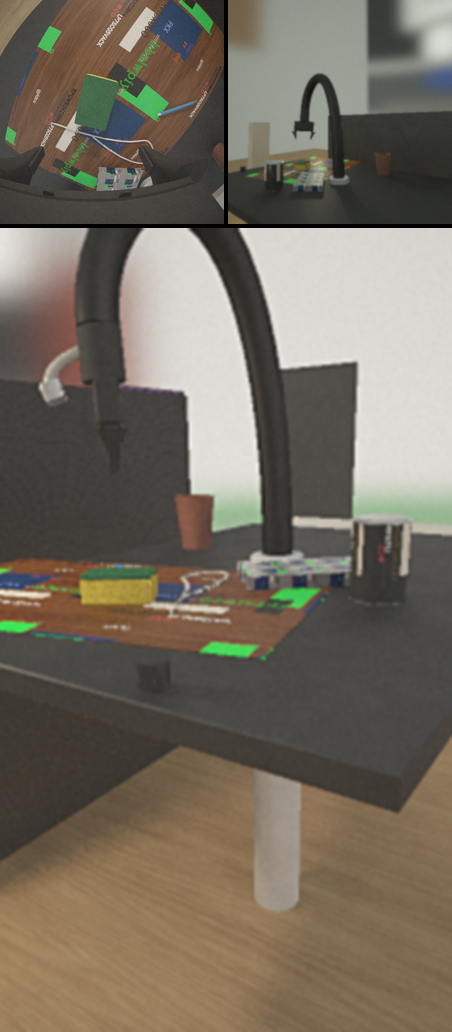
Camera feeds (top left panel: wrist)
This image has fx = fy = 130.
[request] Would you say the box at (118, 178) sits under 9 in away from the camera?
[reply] No
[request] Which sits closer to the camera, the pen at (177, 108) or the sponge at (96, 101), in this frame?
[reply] sponge
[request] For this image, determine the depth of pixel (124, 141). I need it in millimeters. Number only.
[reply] 291
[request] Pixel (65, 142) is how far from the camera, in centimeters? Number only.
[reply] 28.5
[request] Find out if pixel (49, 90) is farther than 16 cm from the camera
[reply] Yes
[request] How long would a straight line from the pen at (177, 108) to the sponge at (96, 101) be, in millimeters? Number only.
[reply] 186
